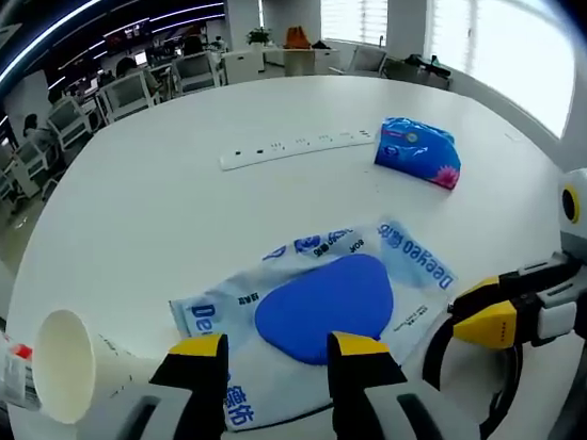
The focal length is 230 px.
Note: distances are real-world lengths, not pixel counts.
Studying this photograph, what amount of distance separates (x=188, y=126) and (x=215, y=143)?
0.14 metres

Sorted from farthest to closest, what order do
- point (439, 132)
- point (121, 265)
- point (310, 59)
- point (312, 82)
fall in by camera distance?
point (310, 59), point (312, 82), point (439, 132), point (121, 265)

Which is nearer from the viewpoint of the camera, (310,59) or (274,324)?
(274,324)

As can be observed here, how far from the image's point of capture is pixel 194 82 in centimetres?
221.2

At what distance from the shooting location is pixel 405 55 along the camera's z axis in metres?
1.93

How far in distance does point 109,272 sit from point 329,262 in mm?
234

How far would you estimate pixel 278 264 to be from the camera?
0.18 metres

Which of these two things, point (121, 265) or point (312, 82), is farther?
point (312, 82)

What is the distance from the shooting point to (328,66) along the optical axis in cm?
275.4

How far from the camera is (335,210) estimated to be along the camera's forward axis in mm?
247

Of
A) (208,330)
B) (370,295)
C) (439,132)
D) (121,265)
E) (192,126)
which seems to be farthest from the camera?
(192,126)

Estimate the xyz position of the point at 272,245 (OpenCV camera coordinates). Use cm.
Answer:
(-2.0, 2.4, 21.4)

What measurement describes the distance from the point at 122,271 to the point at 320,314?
20.6 cm

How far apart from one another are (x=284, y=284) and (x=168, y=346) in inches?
4.38

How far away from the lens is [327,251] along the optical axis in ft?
0.63

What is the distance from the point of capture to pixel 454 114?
60.7 centimetres

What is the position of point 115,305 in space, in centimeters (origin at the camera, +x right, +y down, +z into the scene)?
(-17.4, 8.2, 15.9)

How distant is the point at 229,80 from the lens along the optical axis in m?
2.68

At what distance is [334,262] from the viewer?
18.3 cm

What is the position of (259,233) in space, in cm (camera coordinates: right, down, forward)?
(-3.4, 1.4, 22.4)

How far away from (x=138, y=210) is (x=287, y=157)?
0.738 feet

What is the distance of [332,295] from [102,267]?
249 mm

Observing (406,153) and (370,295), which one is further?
(406,153)
